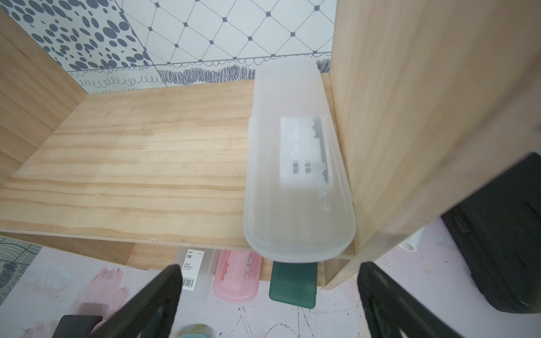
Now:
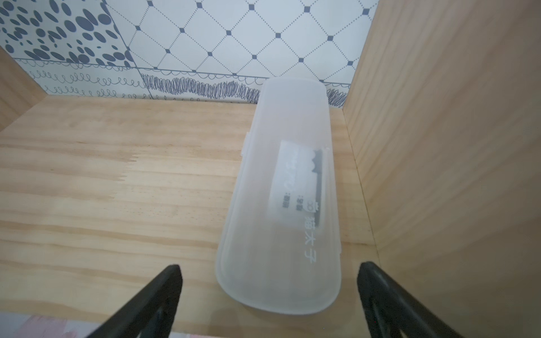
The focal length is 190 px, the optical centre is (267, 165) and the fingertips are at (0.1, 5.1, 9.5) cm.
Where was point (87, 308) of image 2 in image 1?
[126, 230]
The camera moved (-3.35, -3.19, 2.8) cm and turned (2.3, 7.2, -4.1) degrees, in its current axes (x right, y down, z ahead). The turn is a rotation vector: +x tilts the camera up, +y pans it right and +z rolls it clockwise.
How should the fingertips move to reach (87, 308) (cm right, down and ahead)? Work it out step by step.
In image 1: (126, 230)
Lens distortion: small
With the camera's turn undone = (126, 230) rotated by (-2.3, -7.2, 4.1) degrees = (77, 234)
Disparity in y = 234 - 308 = -74 px
Pixels from centre = 234 - 165 = 69 px
Depth = (focal length · move down - pixels from centre · move ahead) / disparity = (190 · (-3.19) - 69 · 2.8) / (-74) = (-606.1 - 193.2) / (-74) = -799.3 / (-74) = 10.8 cm
Right of the camera ≈ -10.3 cm
Down from the camera ≈ 7.7 cm
From the fingertips = (right, down, depth) - fingertips = (-10.3, 7.7, 10.8) - (0.1, 5.1, 9.5) = (-10.4, 2.6, 1.3) cm
Between the fingers? no
